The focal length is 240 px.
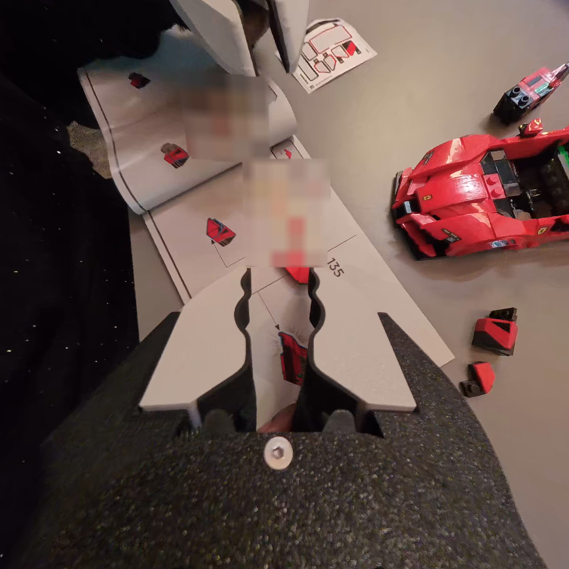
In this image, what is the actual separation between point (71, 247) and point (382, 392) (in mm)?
212

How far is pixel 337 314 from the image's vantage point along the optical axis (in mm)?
93

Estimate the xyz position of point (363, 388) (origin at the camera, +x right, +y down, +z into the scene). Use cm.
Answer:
(2.2, 2.9, 6.7)

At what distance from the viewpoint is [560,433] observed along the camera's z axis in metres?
0.13

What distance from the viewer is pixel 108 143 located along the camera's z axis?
0.18 meters

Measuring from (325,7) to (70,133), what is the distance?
26.1 cm

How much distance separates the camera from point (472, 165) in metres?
0.14

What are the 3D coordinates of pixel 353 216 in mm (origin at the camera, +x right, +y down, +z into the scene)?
(47, -46, 167)

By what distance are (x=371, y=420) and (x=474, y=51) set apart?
28.3cm

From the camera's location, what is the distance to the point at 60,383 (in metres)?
0.15

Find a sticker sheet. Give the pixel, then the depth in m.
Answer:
(333, 54), 0.200 m

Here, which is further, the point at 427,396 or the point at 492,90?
the point at 492,90

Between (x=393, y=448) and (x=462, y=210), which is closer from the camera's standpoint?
(x=393, y=448)

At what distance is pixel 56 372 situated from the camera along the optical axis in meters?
0.15

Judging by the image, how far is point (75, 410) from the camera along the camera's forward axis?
14.7 centimetres

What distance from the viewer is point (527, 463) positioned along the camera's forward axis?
0.13 m

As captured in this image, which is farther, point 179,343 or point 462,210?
point 462,210

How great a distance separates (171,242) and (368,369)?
15.4cm
